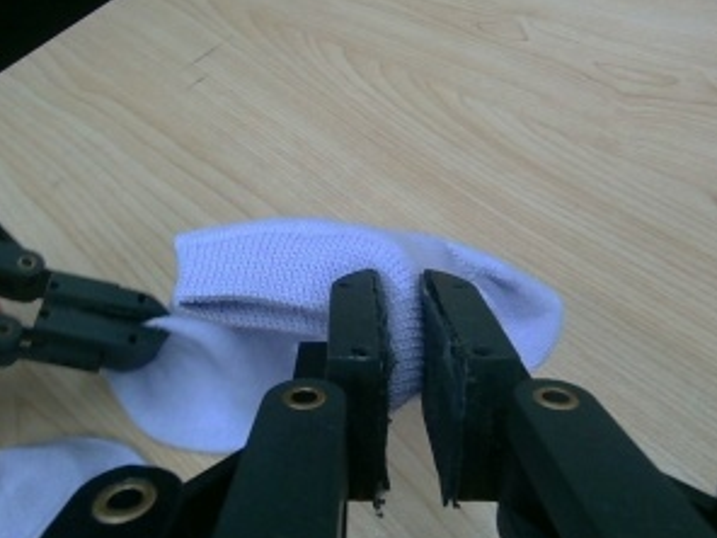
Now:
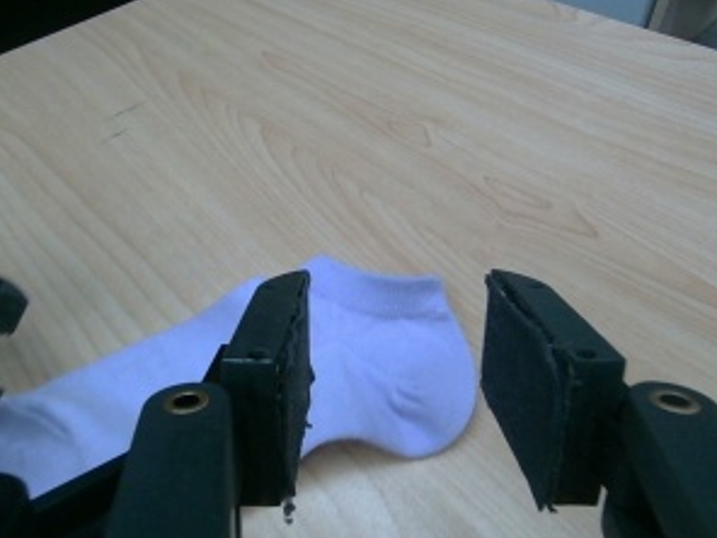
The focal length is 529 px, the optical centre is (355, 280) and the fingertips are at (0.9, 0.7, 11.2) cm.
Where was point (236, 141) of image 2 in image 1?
[320, 67]
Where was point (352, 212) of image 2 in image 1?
[455, 118]
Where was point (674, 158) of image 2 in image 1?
out of view
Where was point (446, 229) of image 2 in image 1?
[560, 120]
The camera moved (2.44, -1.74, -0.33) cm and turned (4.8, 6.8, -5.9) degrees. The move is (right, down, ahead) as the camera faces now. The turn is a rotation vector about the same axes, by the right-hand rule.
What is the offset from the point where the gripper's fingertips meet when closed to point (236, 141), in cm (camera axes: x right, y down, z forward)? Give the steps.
Same point in image 1: (320, 67)
Lens distortion: small
Without the rotation = (320, 67) rotated by (-4.8, -6.8, 5.9) degrees = (278, 109)
Parallax in x = 278 - 236 = 42 px
Pixels from centre = 278 - 355 = -77 px
Depth = (focal length * move right - pixels from centre * move ahead) / parallax = (529 * 2.44 - (-77) * (-0.33)) / 42 = (1290.76 - 25.41) / 42 = 1265.35 / 42 = 30.1 cm
Right of the camera = (x - centre x) * depth / focal length = (236 - 355) * 30.1 / 529 = -6.8 cm
Down from the camera = (y - centre y) * depth / focal length = (141 - 280) * 30.1 / 529 = -7.9 cm
From the fingertips = (right, down, depth) - fingertips = (-6.8, -7.9, 30.1) - (0.9, 0.7, 11.2) = (-7.7, -8.6, 18.9) cm
Would closing now pinch that exact spot? no
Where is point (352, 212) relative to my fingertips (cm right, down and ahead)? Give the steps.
Same point in image 1: (455, 118)
Lens distortion: small
Without the rotation = (455, 118) rotated by (-4.8, -6.8, 5.9) degrees = (403, 175)
Parallax in x = 403 - 352 = 51 px
Pixels from centre = 403 - 355 = 48 px
Depth = (focal length * move right - pixels from centre * move ahead) / parallax = (529 * 2.44 - 48 * (-0.33)) / 51 = (1290.76 - (-15.84)) / 51 = 1306.6 / 51 = 25.6 cm
Right of the camera = (x - centre x) * depth / focal length = (352 - 355) * 25.6 / 529 = -0.1 cm
Down from the camera = (y - centre y) * depth / focal length = (212 - 280) * 25.6 / 529 = -3.3 cm
From the fingertips = (right, down, depth) - fingertips = (-0.1, -3.3, 25.6) - (0.9, 0.7, 11.2) = (-1.0, -4.0, 14.4) cm
Would closing now pinch that exact spot? no
